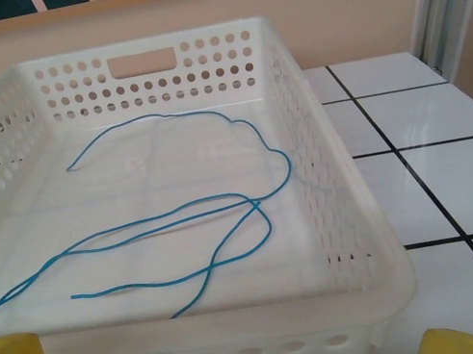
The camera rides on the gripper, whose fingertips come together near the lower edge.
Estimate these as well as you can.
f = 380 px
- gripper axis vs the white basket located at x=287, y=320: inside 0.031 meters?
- Yes
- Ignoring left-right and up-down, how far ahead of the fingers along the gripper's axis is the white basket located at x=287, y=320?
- 1.5 centimeters
